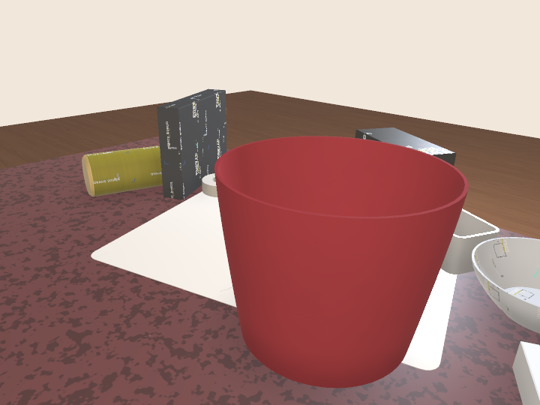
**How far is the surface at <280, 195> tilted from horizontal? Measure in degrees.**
83°

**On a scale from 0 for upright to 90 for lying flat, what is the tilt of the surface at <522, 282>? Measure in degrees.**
46°

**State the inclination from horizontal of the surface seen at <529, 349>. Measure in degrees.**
0°

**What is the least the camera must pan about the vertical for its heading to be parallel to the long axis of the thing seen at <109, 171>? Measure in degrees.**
59°

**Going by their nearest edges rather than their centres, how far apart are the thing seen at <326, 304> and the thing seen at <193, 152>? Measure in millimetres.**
249 millimetres

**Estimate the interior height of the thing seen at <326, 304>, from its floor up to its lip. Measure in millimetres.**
153 millimetres

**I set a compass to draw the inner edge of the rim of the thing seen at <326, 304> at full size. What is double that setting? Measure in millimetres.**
191 millimetres

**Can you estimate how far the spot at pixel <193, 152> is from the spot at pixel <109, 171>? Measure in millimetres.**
130 millimetres

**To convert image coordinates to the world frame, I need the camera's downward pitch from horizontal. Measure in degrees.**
23°

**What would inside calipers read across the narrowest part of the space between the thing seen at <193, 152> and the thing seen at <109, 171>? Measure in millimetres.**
7 millimetres

